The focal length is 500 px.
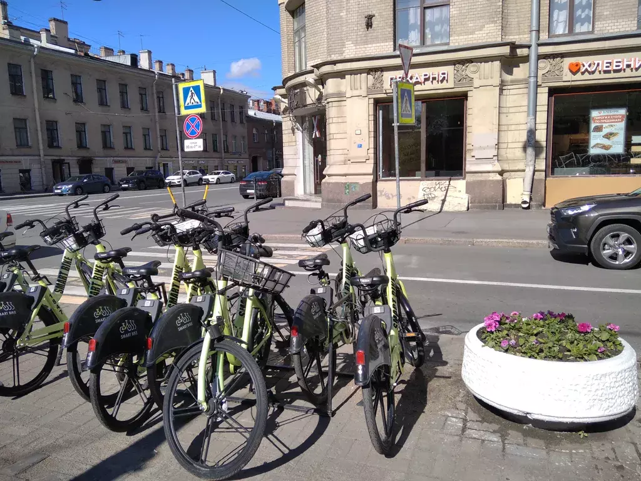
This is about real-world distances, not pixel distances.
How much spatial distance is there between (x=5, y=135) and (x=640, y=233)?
40666 mm

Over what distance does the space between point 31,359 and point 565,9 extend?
16.7 meters

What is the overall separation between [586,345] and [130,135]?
49203 mm

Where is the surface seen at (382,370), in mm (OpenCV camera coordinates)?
(390, 822, 3170)

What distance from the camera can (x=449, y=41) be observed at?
52.4 feet

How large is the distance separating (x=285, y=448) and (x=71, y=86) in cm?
4535

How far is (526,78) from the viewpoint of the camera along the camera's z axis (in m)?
15.5

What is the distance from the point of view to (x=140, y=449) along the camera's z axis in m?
3.33

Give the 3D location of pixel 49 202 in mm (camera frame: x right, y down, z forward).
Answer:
(-15026, -2097, 27734)

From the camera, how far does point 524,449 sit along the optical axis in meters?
3.13

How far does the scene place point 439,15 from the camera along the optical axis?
635 inches

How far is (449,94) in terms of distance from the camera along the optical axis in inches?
639

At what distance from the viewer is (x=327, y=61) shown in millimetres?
16797

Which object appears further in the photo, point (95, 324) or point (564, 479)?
point (95, 324)

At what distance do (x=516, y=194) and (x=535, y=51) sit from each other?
4274 millimetres

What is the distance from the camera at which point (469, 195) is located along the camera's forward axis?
16.0 metres

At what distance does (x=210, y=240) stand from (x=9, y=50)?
40924 millimetres

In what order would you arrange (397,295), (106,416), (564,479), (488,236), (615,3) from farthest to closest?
1. (615,3)
2. (488,236)
3. (397,295)
4. (106,416)
5. (564,479)

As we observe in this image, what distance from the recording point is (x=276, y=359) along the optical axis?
477 centimetres

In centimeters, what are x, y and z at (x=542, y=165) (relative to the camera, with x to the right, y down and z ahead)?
(702, -239, 1585)

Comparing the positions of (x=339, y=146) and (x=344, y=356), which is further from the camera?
(x=339, y=146)

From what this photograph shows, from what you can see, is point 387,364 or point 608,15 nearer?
point 387,364

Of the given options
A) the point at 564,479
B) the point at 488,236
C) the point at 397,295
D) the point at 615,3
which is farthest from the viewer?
the point at 615,3
